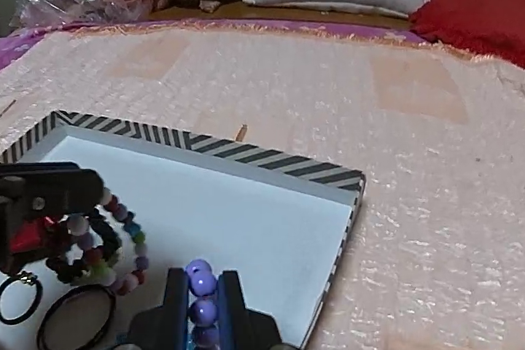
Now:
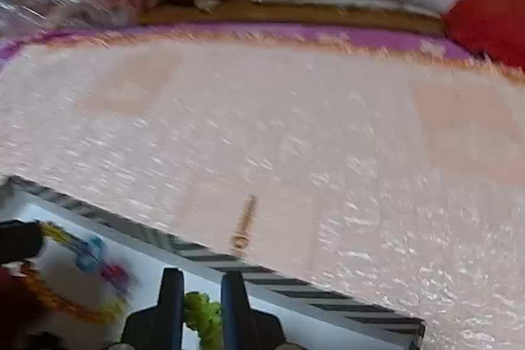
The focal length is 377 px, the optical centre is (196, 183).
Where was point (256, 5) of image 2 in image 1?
[251, 7]
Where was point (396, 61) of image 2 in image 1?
[361, 43]
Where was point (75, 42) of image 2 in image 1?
[96, 30]
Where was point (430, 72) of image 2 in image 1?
[387, 50]
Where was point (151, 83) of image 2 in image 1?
[165, 58]
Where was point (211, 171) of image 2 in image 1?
[213, 111]
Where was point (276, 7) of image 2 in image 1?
[267, 8]
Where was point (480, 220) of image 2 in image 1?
[417, 140]
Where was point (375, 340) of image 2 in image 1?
[333, 202]
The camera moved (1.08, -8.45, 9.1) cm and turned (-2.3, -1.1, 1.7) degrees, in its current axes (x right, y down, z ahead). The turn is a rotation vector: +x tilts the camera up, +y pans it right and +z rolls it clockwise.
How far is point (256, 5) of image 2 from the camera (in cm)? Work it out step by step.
In image 1: (251, 7)
Lens distortion: too large to triangulate
Depth ≈ 65.5 cm
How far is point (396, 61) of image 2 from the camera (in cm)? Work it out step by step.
In image 1: (361, 43)
Lens distortion: too large to triangulate
Depth ≈ 35.4 cm
